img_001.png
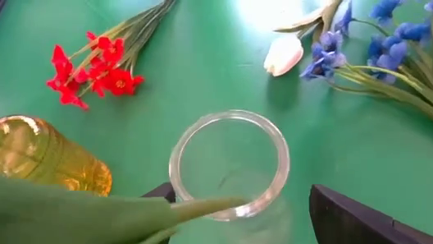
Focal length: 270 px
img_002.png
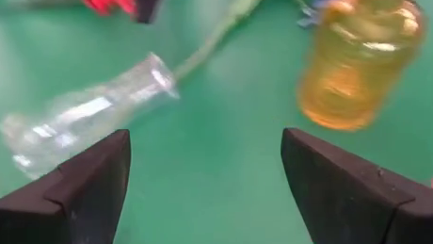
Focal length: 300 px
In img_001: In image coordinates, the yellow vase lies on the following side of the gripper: left.
